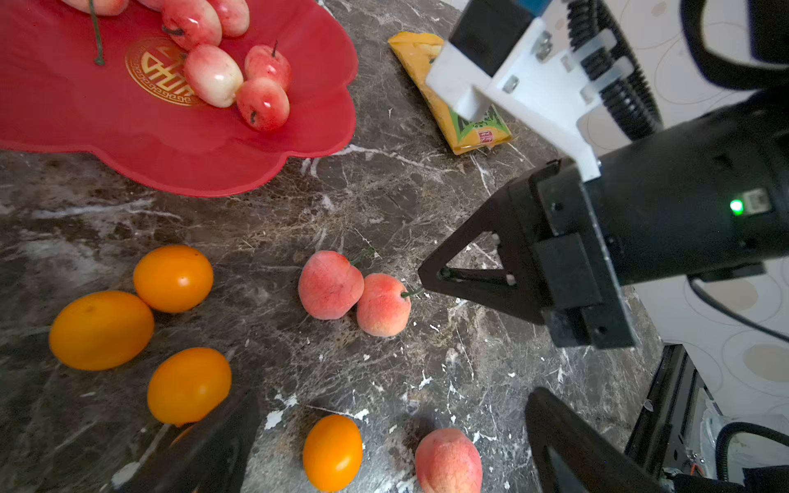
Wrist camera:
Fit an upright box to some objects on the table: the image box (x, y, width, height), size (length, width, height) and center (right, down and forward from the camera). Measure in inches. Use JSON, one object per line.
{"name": "pink peach", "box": [298, 251, 67, 69], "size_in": [1.5, 1.3, 1.5], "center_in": [-1.9, 1.1, 7.2]}
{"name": "pink peach", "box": [184, 45, 60, 63], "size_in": [1.2, 1.0, 1.5], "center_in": [-5.1, -4.2, 7.7]}
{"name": "pink peach", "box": [236, 78, 54, 53], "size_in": [1.3, 1.0, 1.4], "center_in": [-4.0, -3.7, 8.3]}

